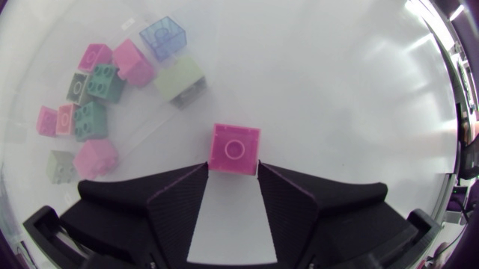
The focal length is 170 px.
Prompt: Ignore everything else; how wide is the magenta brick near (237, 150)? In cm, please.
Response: 3.1

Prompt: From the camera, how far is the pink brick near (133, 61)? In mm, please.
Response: 112

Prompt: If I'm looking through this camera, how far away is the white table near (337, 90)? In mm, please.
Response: 140

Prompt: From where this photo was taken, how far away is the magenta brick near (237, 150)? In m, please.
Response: 0.111

